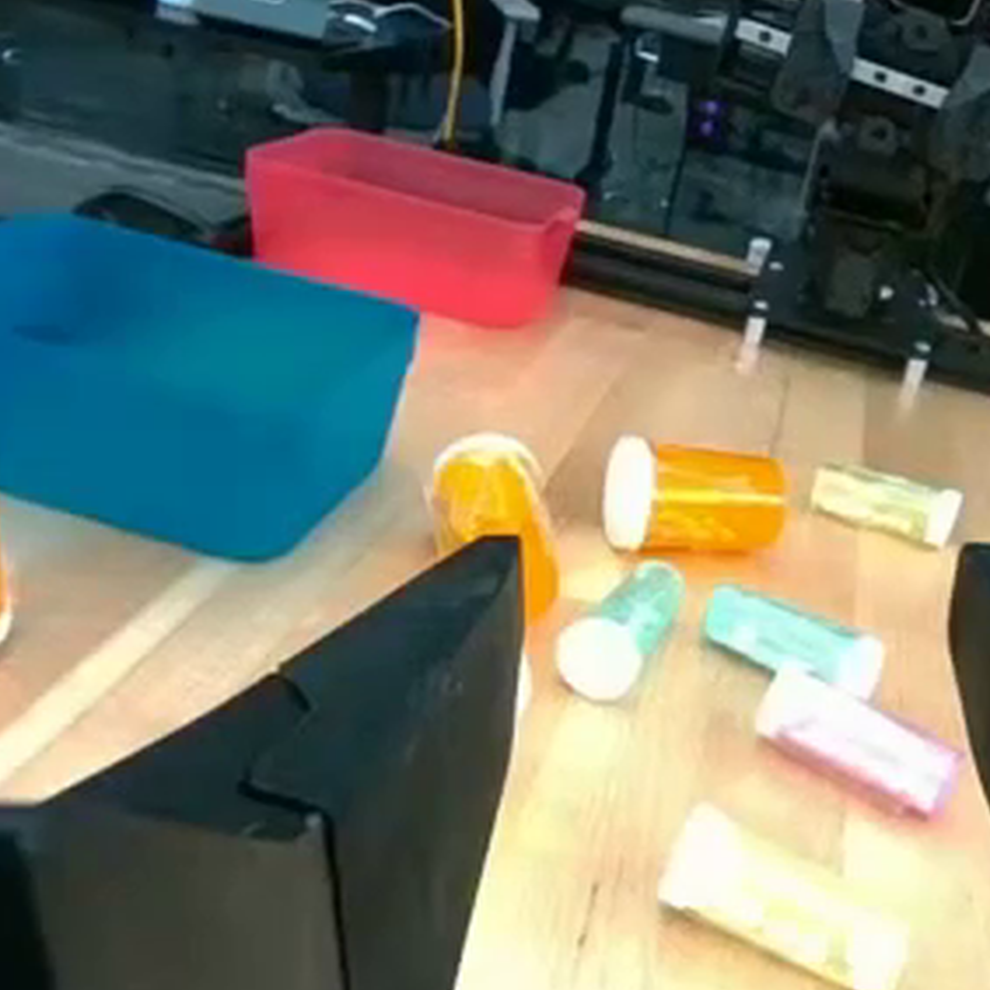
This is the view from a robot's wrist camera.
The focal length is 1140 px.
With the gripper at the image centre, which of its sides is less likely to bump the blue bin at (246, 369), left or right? right
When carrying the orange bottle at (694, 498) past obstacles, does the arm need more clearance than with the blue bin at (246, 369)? no
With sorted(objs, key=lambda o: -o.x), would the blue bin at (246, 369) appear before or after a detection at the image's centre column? after
